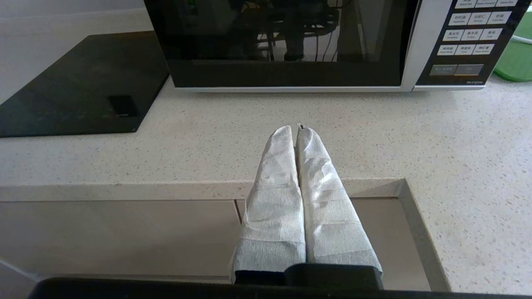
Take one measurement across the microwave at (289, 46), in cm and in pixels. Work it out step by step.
Real size ≈ 50.5 cm
Edges: (160, 46), (506, 46)
Size in the image = 506 - 160 = 346 px
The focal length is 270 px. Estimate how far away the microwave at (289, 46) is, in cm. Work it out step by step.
Distance = focal length × real size / size in the image = 270 × 50.5 / 346 = 39.4 cm
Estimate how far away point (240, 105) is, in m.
0.473
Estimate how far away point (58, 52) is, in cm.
69.5
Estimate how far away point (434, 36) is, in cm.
36.2
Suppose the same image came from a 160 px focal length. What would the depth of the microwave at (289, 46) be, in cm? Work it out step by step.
Distance = focal length × real size / size in the image = 160 × 50.5 / 346 = 23.4 cm
